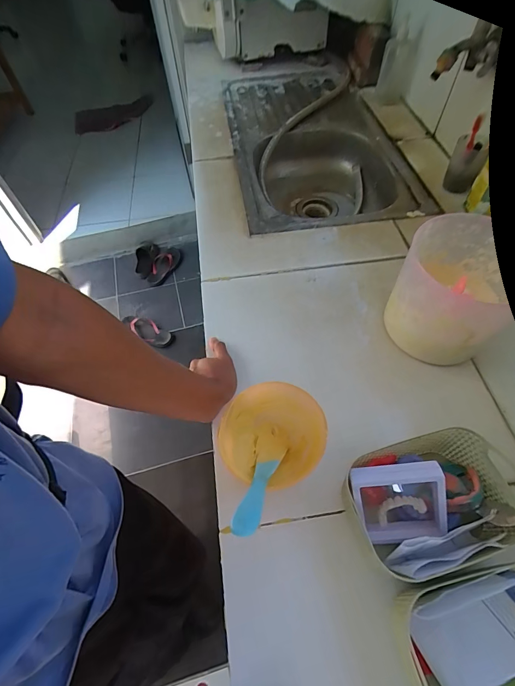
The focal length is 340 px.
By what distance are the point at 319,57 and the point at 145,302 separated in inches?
46.09

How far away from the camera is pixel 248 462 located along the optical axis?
399mm

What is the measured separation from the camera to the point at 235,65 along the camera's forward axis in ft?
3.40

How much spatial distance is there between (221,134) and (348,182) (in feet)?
1.18

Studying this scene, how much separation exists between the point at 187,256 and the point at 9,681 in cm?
157.9

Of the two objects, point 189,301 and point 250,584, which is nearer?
point 250,584

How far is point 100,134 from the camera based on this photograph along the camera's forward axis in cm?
228.2

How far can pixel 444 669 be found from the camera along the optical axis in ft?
1.00

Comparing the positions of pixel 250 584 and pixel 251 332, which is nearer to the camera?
pixel 250 584

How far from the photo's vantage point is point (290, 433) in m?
0.45

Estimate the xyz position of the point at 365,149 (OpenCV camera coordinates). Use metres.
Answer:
(0.284, -0.510, 0.899)

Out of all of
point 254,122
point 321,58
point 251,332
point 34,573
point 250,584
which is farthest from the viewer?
point 321,58

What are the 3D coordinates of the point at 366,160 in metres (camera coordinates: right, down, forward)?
(0.289, -0.485, 0.906)

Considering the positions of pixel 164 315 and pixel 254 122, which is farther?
pixel 164 315

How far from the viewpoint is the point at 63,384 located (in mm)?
289

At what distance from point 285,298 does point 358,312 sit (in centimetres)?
12.4

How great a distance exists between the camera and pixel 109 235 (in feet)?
5.69

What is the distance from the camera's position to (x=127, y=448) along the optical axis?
1.34m

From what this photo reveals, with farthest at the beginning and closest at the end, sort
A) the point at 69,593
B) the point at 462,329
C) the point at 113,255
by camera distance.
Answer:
the point at 113,255
the point at 462,329
the point at 69,593

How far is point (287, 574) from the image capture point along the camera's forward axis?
379mm

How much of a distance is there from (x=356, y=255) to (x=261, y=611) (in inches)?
21.79

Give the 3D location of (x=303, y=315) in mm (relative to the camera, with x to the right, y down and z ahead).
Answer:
(77, -45, 571)

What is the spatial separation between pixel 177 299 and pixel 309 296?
1156 millimetres
